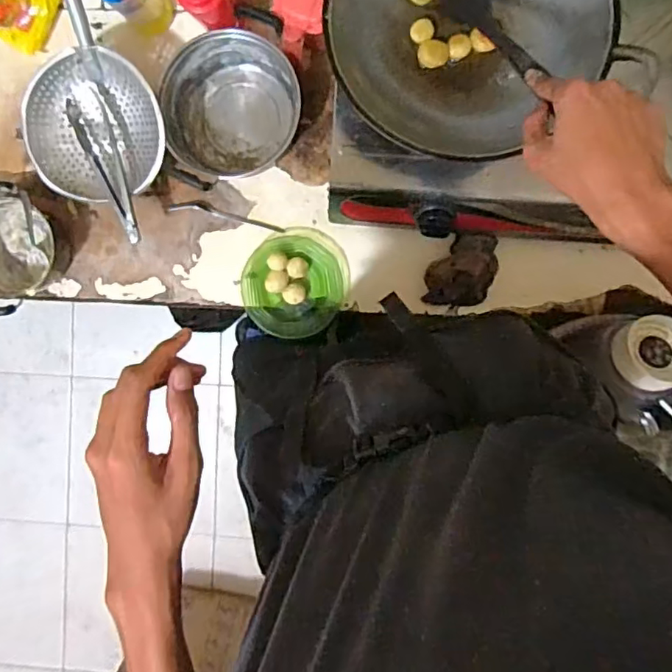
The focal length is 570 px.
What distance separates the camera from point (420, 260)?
830 millimetres

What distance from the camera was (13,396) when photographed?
1.49 metres

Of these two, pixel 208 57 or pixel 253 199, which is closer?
pixel 208 57

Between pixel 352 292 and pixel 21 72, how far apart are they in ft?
1.98

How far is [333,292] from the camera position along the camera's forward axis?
846 millimetres

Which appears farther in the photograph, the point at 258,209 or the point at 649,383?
the point at 258,209

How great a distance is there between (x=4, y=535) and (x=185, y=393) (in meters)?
1.51

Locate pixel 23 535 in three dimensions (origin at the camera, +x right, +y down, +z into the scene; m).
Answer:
(-0.854, 0.524, 1.552)

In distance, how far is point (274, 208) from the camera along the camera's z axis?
83.5 cm

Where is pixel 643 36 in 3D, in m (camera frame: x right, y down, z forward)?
(0.377, -0.376, 0.696)

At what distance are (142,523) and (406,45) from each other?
605 mm

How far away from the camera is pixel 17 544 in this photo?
61.31 inches

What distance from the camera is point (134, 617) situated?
1.212ft

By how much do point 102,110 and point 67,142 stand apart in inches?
2.65

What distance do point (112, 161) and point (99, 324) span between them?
2.629 ft

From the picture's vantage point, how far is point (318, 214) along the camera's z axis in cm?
83.7

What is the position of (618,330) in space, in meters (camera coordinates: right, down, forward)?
(0.345, -0.016, 0.751)

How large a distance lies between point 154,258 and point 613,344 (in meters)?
0.64

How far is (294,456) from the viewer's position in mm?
859

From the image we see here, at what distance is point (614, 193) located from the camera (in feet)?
1.30

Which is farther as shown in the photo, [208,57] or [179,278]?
[179,278]
